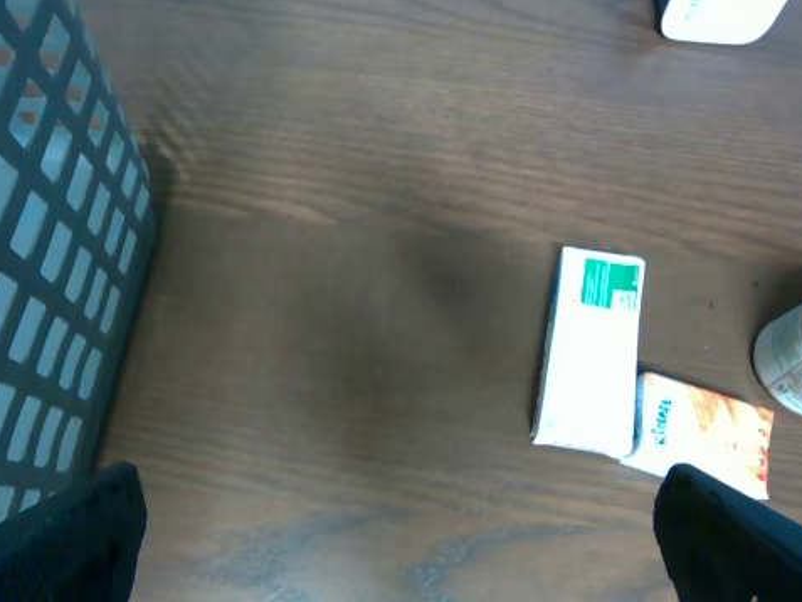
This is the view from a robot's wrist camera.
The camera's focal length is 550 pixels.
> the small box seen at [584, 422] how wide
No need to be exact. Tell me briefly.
The estimated width of the small box seen at [584, 422] is 5 centimetres.
